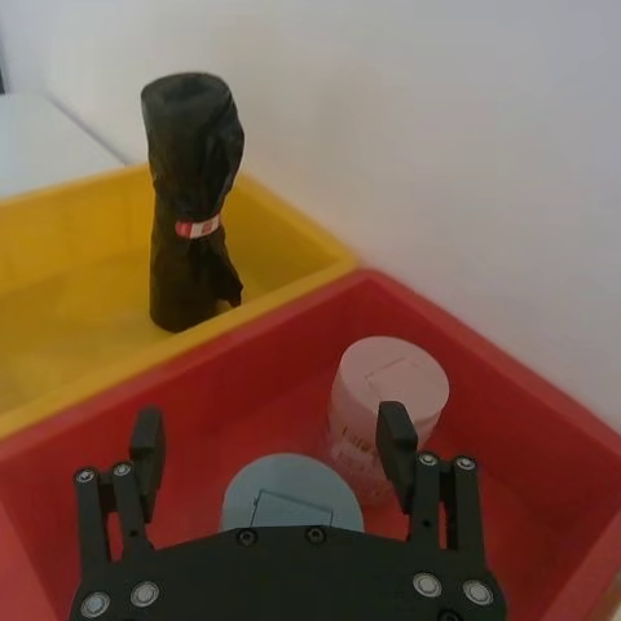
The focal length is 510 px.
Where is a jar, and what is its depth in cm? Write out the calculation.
Location: (290, 497)
Edge pixels: (227, 491), (352, 492)
Size in pixels = √((352 − 227)² + (492 − 491)²) = 125 px
Physical size ≈ 4.4 cm
Depth = focal length × physical size ÷ size in pixels = 510 × 4.4 ÷ 125 = 18.0 cm
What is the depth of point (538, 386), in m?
0.248
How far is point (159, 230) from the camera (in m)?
0.294
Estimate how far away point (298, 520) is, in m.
0.170
